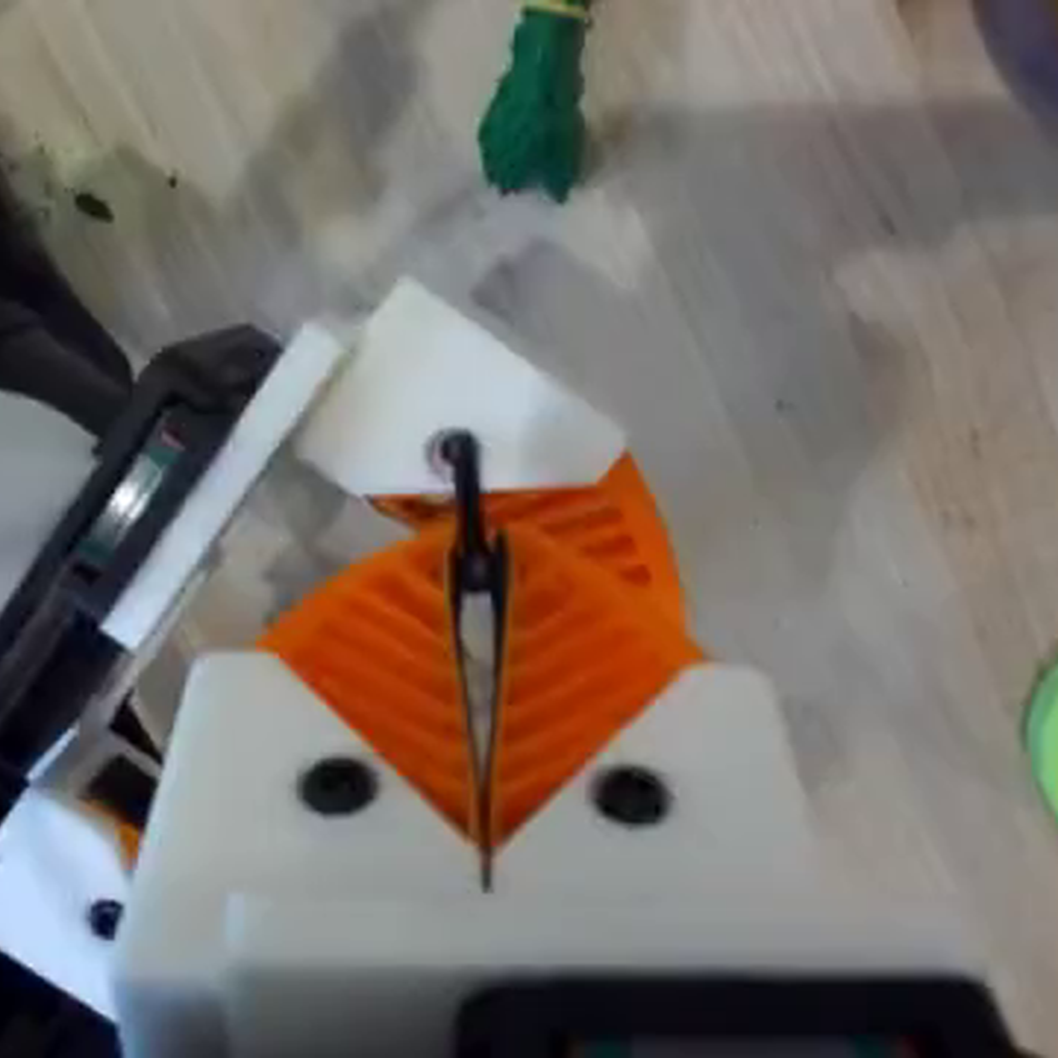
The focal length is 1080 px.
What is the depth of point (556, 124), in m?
0.33
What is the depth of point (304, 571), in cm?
40.8
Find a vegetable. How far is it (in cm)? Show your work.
Position in the image: (539, 107)
Endpoints: (491, 95), (579, 100)
Size in the image = sqrt((579 - 491)**2 + (100 - 95)**2) = 88 px
Actual size ~ 2.7 cm
Distance = focal length * actual size / size in the image = 1080 * 2.7 / 88 = 33.1 cm
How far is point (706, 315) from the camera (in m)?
0.35
